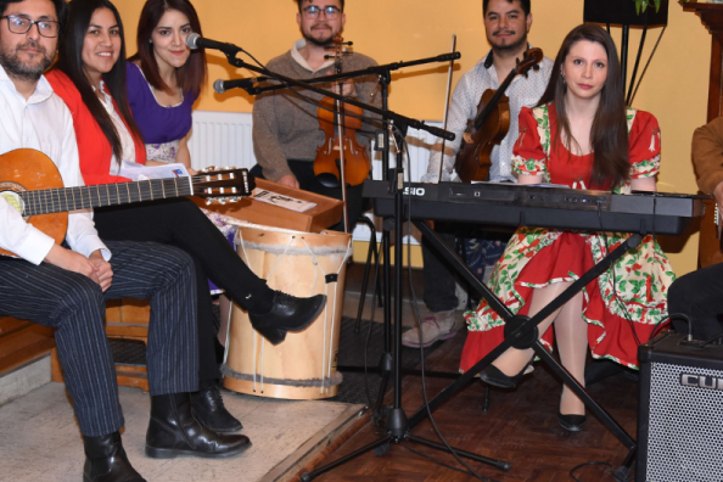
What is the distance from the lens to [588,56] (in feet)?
10.0

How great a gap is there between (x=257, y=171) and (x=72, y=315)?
187 cm

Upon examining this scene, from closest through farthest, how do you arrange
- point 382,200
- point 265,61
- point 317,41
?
point 382,200 → point 317,41 → point 265,61

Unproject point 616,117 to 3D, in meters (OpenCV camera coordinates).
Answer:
(0.81, -0.39, 3.12)

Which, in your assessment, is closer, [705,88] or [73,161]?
[73,161]

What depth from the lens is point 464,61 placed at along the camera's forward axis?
4821 mm

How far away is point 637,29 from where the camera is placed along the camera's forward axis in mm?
4518

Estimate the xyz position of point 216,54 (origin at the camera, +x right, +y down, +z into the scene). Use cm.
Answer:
(-76, -98, 524)

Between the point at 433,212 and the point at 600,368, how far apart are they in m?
1.15

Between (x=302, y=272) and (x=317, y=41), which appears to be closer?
(x=302, y=272)

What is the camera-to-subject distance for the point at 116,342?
4.21 meters

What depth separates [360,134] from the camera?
4222mm

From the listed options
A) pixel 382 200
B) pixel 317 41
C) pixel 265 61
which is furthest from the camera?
pixel 265 61

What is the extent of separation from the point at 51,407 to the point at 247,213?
913 mm

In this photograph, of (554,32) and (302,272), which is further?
(554,32)

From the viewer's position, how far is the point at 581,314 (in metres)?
3.16

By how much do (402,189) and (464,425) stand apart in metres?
0.93

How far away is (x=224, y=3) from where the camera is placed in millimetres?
5183

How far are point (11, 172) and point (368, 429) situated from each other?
1334mm

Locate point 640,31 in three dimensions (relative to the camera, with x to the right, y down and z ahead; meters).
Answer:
(1.29, -0.97, 4.51)

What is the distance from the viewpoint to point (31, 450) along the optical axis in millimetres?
3013

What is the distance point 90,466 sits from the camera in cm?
267

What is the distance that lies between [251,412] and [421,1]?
2438mm
